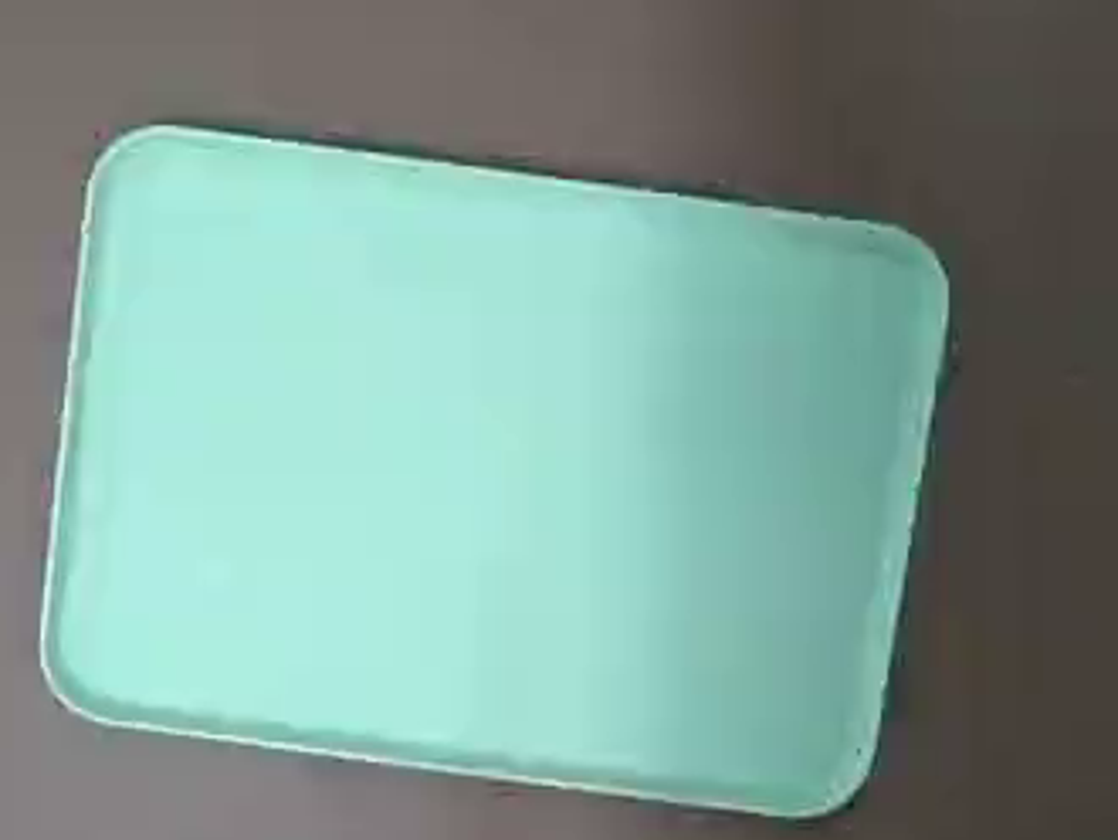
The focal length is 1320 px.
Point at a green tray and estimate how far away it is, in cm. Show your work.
Pixel: (486, 472)
Edge pixels: (65, 414), (910, 531)
Size in the image = √((910 − 65)² + (531 − 414)²) = 853 px
True size ≈ 38.6 cm
Depth = focal length × true size ÷ size in the image = 1320 × 38.6 ÷ 853 = 59.7 cm
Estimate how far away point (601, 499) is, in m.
0.596
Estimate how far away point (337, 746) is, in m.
0.608
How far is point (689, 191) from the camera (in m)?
0.583
